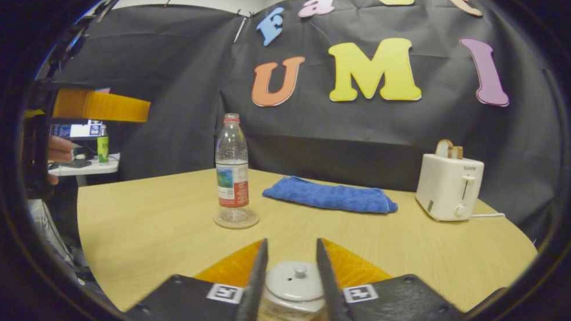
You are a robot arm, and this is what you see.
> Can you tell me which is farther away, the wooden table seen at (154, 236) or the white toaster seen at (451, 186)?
white toaster
